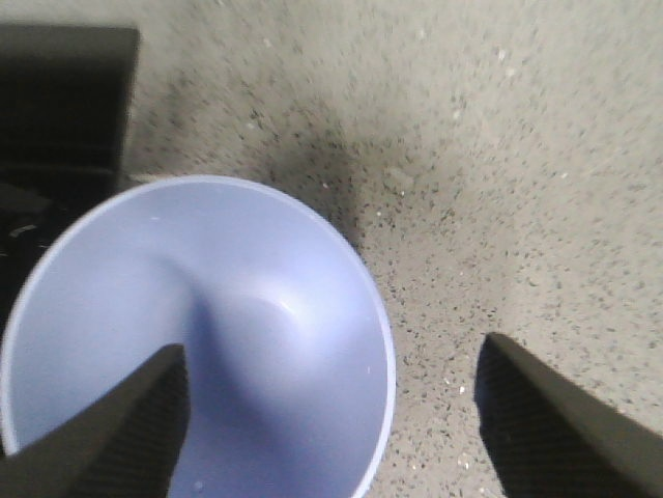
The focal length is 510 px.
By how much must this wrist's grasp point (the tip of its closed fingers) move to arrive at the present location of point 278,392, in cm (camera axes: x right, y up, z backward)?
(-2.8, -4.2, -12.6)

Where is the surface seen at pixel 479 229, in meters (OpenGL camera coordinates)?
(0.073, 0.004, -0.258)

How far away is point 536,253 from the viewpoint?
0.253 meters

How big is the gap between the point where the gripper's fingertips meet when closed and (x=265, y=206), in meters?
0.099

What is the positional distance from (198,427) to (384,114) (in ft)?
0.598

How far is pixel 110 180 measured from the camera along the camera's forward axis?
277mm

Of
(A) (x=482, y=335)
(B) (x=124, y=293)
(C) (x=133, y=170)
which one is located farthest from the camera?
(C) (x=133, y=170)

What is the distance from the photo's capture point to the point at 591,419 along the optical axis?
0.258 ft

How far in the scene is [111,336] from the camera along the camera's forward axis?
0.725 ft

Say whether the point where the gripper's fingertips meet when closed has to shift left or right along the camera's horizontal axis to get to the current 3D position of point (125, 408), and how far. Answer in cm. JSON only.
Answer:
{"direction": "left", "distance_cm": 3.6}

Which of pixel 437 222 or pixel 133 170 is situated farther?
pixel 133 170

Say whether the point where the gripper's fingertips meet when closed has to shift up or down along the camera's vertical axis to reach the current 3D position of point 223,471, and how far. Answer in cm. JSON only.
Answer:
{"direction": "down", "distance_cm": 6.8}

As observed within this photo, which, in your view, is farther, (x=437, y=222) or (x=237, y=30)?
(x=237, y=30)

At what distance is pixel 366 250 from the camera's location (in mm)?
261

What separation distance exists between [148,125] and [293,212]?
0.136m

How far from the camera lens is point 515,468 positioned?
0.319ft

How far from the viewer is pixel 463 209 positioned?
0.260 meters

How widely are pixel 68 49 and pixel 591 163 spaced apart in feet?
0.963

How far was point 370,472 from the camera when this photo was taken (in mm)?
176

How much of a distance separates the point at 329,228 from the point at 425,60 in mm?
136

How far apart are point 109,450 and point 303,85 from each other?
0.773 ft

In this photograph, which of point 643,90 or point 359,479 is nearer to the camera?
point 359,479

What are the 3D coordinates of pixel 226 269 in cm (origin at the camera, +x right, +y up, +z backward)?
(-5.3, -1.5, -24.6)

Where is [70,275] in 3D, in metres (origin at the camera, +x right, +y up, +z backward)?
(-0.103, -0.015, -0.200)

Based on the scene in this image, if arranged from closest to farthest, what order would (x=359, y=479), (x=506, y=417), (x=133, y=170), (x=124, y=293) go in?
(x=506, y=417) < (x=359, y=479) < (x=124, y=293) < (x=133, y=170)

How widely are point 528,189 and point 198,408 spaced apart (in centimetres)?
19.5

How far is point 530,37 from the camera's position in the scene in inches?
10.78
